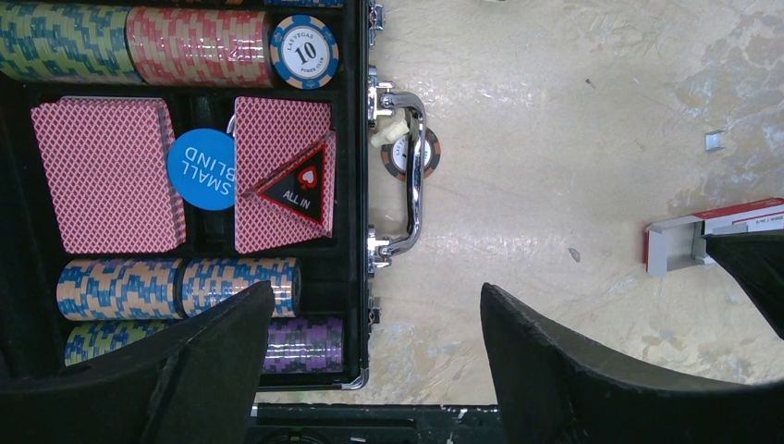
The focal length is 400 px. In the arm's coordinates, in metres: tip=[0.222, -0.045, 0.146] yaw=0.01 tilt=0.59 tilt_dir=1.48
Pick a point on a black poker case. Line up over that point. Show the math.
Black poker case: pixel (33, 256)
Spot straight below the gripper: (372, 223)
Error right in the image ≈ -0.198 m
Error up in the image ≈ -0.016 m
Image right, in the arm's axes = (cos(yaw), sin(yaw)) = (cos(0.01), sin(0.01)) = (1.000, 0.010)
Image up, in the arm's axes = (-sin(yaw), cos(yaw)) = (-0.010, 1.000)
Move = error right × image right + error up × image up = -0.198 × (1.000, 0.010) + (-0.016) × (-0.010, 1.000) = (-0.198, -0.018) m
Goal = tip + move = (0.222, -0.045) + (-0.198, -0.018) = (0.024, -0.063) m
Length of the move = √((-0.198)² + (-0.018)²) = 0.199 m
Lined up to begin with (within 0.02 m)? 0.199 ≥ 0.02, so no
